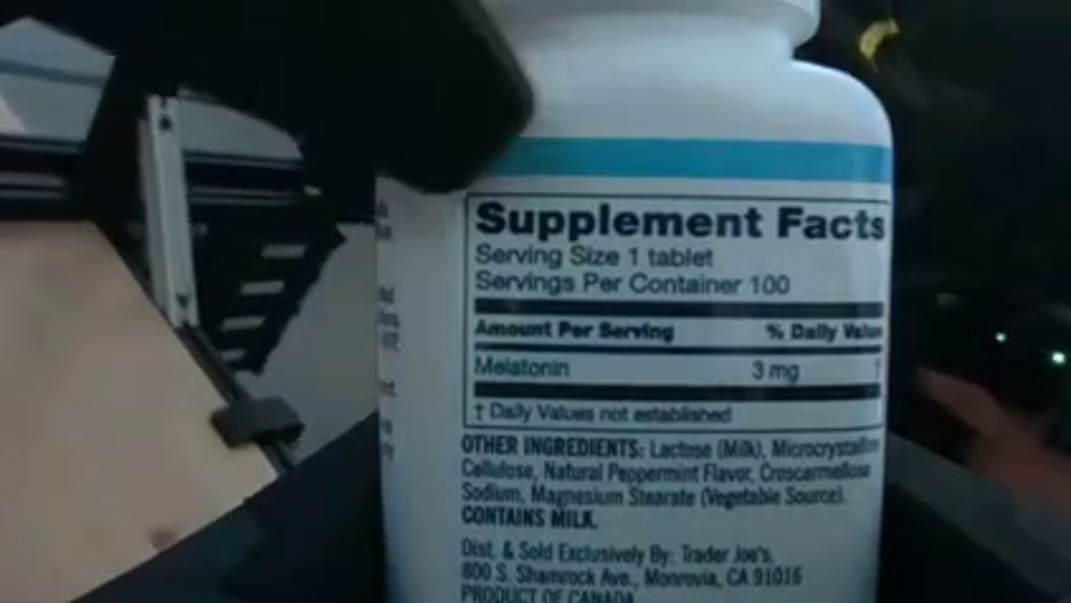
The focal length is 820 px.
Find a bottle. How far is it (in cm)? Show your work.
Location: (631, 297)
Edge pixels: (378, 288), (887, 288)
Apparent size = 887 − 378 = 509 px
Physical size ≈ 4.6 cm
Distance = focal length × physical size / apparent size = 820 × 4.6 / 509 = 7.4 cm
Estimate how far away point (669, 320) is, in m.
0.070
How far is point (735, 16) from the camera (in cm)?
7.4
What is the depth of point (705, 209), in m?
0.070
